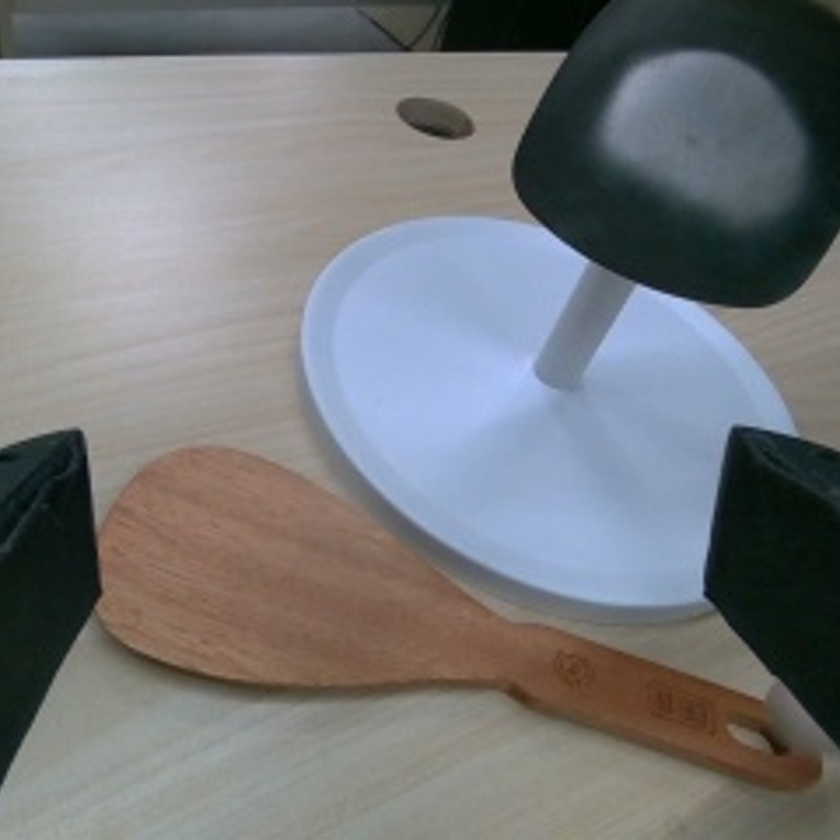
Q1. Rotate the picture 90 degrees anticlockwise: which edge, bottom or top, is the reddish-brown handle now closer to?
A1. Top

Q2. If a hand at the photo's centre retreats from the reddish-brown handle, does it go left or right?
A2. Left

